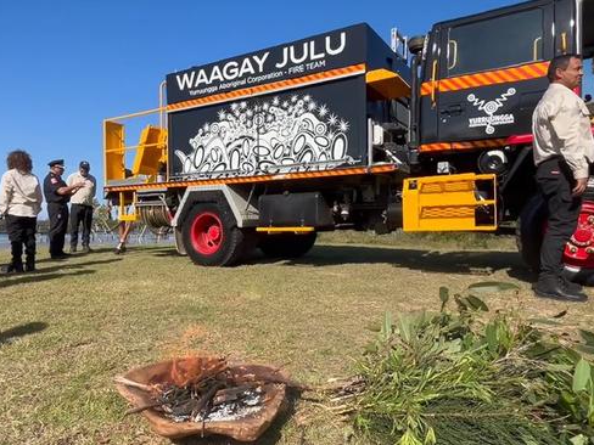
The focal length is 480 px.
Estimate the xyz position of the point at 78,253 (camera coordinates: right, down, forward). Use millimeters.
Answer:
(-4440, 629, 9580)

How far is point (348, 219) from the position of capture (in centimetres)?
671

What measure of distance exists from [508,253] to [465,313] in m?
7.23

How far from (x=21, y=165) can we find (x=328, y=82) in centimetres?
436

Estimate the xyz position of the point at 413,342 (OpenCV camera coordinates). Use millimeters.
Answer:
(474, 491, 2007)

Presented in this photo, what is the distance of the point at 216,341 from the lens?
3047 mm

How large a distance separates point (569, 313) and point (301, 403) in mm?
2663

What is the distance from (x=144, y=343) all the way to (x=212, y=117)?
503 centimetres

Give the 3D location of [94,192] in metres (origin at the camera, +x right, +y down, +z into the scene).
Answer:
(-4.27, -0.63, 9.95)

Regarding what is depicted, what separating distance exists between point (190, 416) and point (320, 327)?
1.81m

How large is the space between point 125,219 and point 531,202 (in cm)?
645

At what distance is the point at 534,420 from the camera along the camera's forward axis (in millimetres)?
1707

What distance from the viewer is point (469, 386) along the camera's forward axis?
1.78 m

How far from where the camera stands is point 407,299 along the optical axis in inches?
174

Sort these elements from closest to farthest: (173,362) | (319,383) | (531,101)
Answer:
(173,362)
(319,383)
(531,101)

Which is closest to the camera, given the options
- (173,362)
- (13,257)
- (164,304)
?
(173,362)

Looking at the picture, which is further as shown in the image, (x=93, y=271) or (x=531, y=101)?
(x=93, y=271)

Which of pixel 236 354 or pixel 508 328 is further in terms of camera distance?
pixel 236 354

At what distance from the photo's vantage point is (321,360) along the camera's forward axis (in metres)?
2.69

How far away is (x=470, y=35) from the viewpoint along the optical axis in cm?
569

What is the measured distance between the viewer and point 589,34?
19.9 feet

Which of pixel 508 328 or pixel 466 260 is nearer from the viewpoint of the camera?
pixel 508 328

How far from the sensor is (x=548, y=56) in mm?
5219
